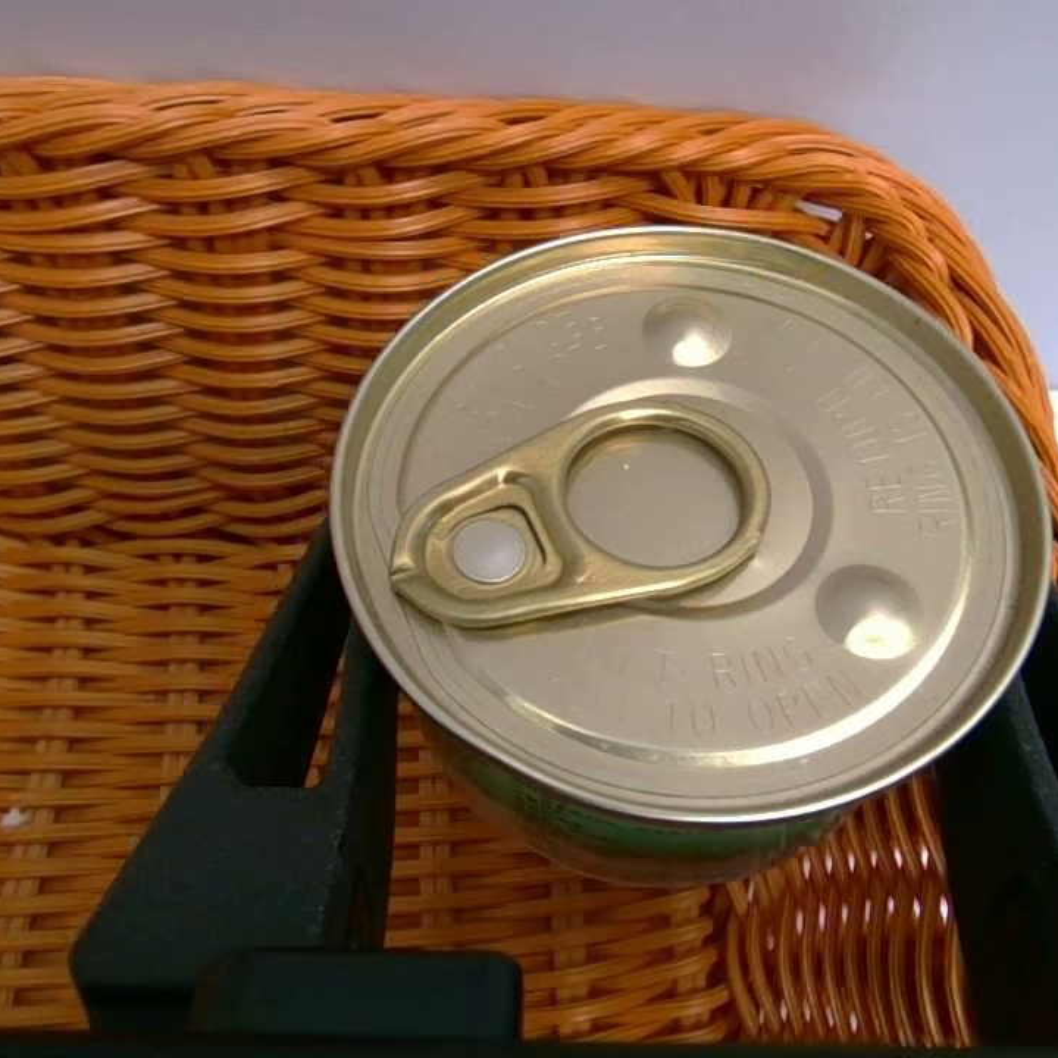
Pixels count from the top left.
<question>Estimate the tin's real width, not how big it looks in the image. No need to be exact.</question>
<answer>roughly 69 mm</answer>
<question>camera to the tin distance pls
No need to be exact.</question>
<answer>roughly 97 mm</answer>
